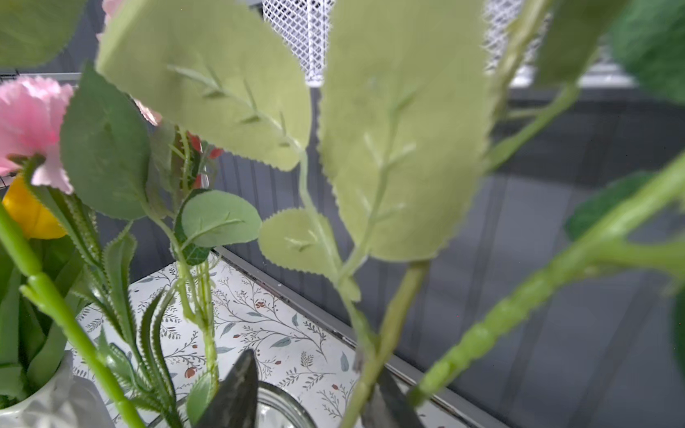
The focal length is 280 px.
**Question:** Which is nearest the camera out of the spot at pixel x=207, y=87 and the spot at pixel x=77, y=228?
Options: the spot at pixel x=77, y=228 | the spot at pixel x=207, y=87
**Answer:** the spot at pixel x=207, y=87

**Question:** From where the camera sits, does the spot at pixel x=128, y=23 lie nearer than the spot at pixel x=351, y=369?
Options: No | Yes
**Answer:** Yes

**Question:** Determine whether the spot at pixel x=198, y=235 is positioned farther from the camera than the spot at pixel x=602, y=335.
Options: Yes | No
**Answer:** No

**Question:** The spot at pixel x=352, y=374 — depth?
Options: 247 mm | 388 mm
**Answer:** 388 mm

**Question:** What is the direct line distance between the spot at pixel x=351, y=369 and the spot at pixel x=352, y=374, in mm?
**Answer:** 6 mm.

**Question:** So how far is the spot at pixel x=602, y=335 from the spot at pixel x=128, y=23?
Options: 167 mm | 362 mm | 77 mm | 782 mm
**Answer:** 362 mm

